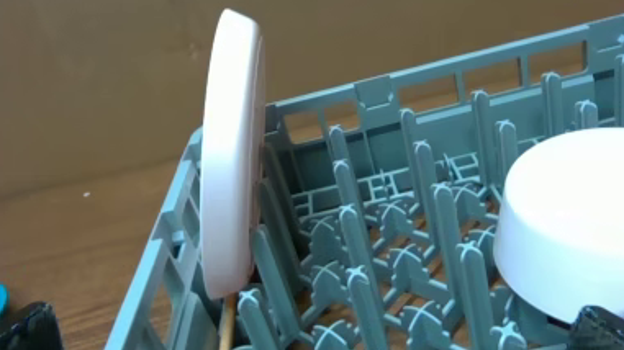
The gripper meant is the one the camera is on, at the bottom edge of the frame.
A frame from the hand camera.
1. The white bowl at (621,229) left of the gripper? Reply YES or NO.
NO
2. From the tips of the fingers, how far forward along the approach axis is the white bowl at (621,229)? Answer in m. A rough figure will do.
roughly 0.12 m
